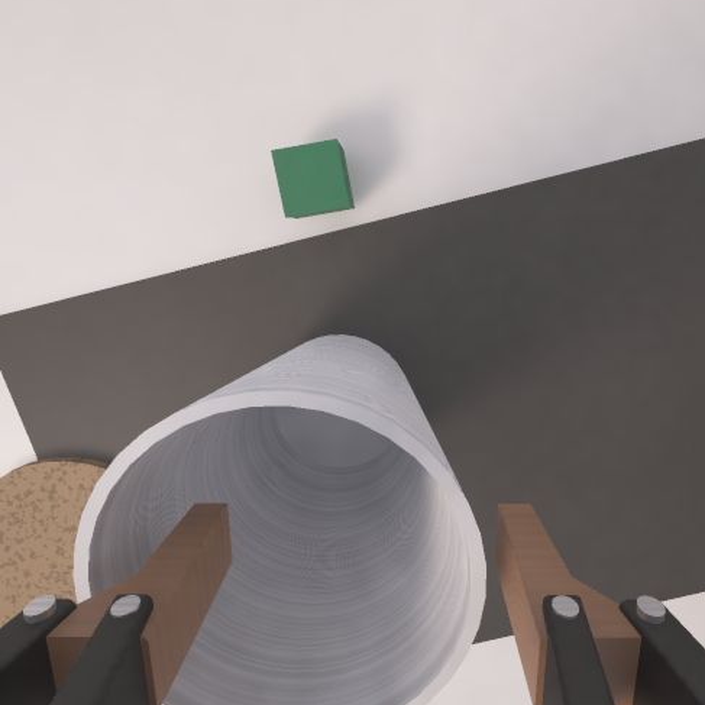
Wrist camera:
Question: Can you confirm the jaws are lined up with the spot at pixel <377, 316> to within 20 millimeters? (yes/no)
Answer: no

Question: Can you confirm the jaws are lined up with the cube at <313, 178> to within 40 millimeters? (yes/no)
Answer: no

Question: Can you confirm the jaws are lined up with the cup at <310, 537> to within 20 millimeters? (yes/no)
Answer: no

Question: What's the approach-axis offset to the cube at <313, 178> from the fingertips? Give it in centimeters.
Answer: 6.7

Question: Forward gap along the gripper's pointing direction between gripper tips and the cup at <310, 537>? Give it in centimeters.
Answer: 4.0

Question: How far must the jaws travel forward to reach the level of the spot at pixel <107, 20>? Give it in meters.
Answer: 0.091

